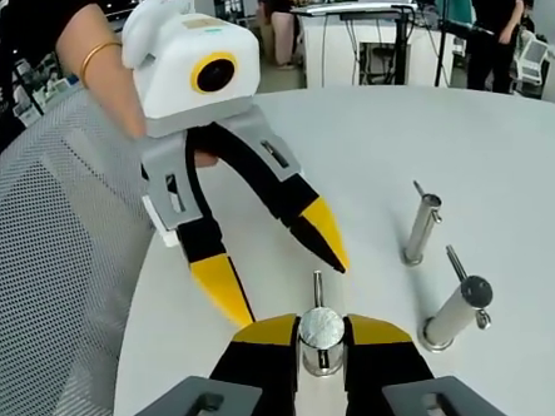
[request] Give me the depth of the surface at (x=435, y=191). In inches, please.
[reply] 9.3 in.
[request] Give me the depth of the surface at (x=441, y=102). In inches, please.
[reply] 15.7 in.
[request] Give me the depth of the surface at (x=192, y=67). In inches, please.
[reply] 4.5 in.
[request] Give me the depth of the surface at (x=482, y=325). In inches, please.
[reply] 3.5 in.
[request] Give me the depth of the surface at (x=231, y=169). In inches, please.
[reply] 12.3 in.
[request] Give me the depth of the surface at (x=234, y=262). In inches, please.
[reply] 8.4 in.
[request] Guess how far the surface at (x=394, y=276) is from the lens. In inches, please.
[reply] 7.1 in.
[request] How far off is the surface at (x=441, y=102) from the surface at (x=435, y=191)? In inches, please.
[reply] 11.1 in.
